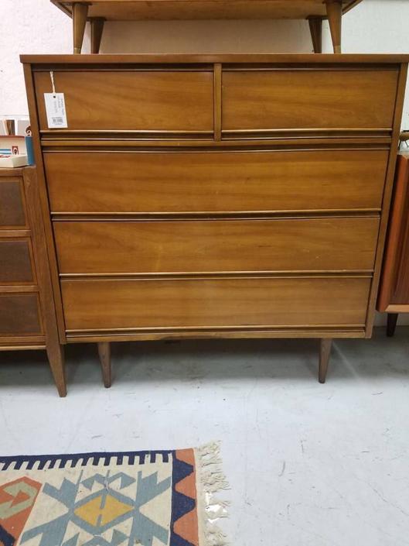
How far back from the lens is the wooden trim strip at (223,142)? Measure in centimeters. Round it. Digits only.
133
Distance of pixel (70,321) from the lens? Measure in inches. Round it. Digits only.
59
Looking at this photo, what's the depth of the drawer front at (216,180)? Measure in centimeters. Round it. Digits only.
136
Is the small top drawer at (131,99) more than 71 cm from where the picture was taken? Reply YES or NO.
YES
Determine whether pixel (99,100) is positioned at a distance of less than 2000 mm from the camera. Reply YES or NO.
YES
